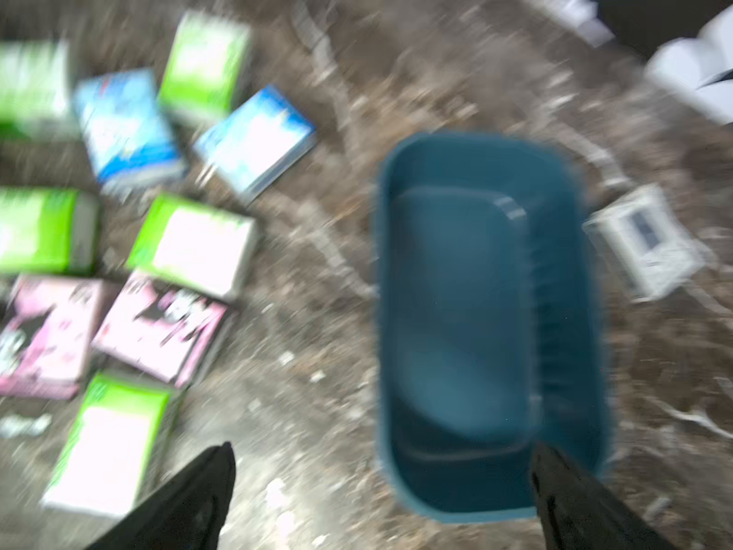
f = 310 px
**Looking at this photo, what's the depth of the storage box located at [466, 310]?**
Close to 27 cm.

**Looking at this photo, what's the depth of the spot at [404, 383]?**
Close to 25 cm.

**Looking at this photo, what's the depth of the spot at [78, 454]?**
Close to 20 cm.

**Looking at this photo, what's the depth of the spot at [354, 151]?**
Close to 29 cm.

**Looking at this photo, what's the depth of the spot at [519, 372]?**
Close to 27 cm.

